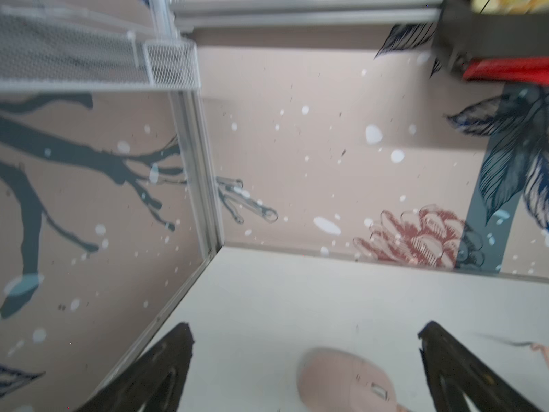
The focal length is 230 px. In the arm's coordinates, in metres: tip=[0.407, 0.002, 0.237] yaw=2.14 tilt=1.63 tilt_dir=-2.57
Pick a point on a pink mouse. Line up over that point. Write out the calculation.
Pink mouse: pixel (348, 381)
Going straight down, the gripper lands: below the image
Gap right in the image ≈ 0.050 m
Gap up in the image ≈ 0.094 m
Image right, in the arm's axes = (cos(yaw), sin(yaw)) = (cos(2.14), sin(2.14)) = (-0.539, 0.842)
Image up, in the arm's axes = (-sin(yaw), cos(yaw)) = (-0.842, -0.539)
Move = gap right · image right + gap up · image up = 0.050 · (-0.539, 0.842) + 0.094 · (-0.842, -0.539) = (-0.106, -0.009) m
Target = tip + move = (0.407, 0.002) + (-0.106, -0.009) = (0.301, -0.007) m
Distance to move = √((-0.106)² + (-0.009)²) = 0.106 m
Lined up before moving (within 0.02 m)? 0.106 ≥ 0.02, so no
